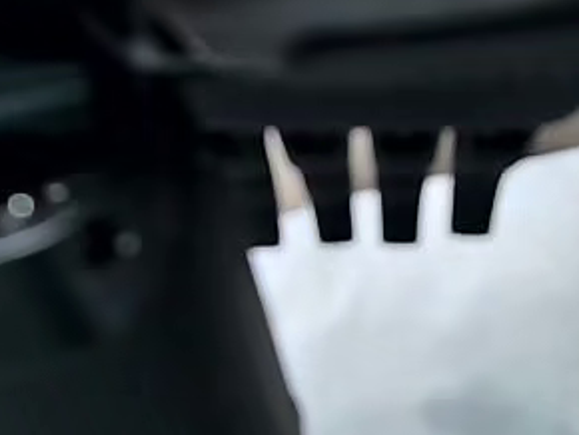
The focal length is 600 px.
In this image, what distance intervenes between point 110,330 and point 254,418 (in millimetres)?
23

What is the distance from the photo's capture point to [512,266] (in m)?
0.29

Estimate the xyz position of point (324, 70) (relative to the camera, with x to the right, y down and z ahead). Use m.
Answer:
(0.004, -0.014, 0.060)

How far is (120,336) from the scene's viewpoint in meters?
0.07

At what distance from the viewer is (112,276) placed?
0.07 metres

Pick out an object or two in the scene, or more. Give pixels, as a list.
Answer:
- white cushion (458, 360)

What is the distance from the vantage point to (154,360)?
2.71 inches

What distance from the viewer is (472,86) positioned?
0.203 feet

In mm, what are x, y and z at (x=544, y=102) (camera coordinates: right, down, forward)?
(28, -13, 63)

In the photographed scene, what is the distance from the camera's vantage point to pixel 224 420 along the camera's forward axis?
7.5 centimetres

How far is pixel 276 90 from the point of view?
0.07 m

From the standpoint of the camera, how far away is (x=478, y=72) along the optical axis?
0.194ft

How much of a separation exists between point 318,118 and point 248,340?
0.098 ft
